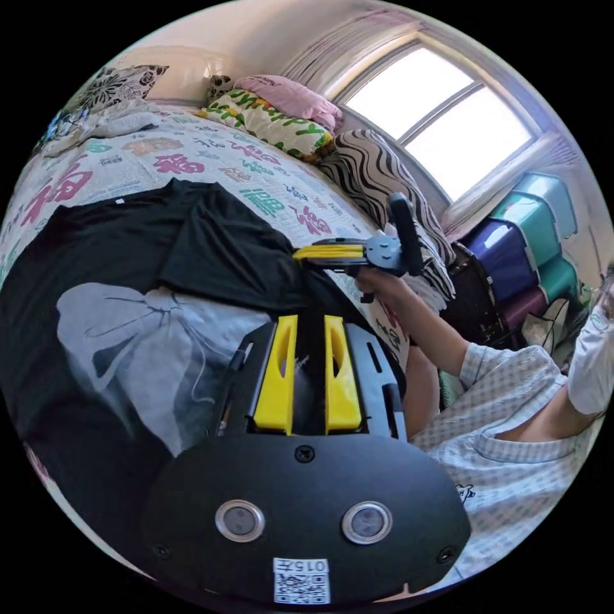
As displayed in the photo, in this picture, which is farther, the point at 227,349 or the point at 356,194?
the point at 356,194

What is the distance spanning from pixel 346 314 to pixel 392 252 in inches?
5.40

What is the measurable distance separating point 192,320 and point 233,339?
50 millimetres

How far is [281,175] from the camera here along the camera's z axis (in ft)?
1.667

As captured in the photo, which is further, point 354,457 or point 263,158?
point 263,158

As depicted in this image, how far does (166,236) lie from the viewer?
179mm

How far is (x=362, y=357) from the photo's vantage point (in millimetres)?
86

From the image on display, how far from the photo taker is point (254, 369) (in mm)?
79

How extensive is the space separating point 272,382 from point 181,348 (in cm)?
13.2

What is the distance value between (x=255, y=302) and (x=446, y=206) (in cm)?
161.1

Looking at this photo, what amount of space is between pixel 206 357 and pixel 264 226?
0.240 m

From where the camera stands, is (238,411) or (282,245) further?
(282,245)

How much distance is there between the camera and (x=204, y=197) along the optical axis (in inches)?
9.70

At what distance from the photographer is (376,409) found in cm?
6.3

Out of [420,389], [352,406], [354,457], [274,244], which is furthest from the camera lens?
[420,389]

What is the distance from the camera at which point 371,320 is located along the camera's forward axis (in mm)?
388

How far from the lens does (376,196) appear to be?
839mm

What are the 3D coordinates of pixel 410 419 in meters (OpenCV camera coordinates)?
(0.273, 0.292, 0.390)

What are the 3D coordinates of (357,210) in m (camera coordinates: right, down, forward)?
(0.263, -0.561, 0.882)

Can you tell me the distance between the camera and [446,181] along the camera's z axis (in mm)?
1027

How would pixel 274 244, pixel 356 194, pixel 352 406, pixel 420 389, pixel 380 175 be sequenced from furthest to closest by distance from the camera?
pixel 356 194
pixel 380 175
pixel 420 389
pixel 274 244
pixel 352 406

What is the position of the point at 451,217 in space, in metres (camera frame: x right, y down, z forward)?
(1.037, -0.688, 0.952)

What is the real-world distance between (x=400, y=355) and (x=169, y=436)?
0.441 m
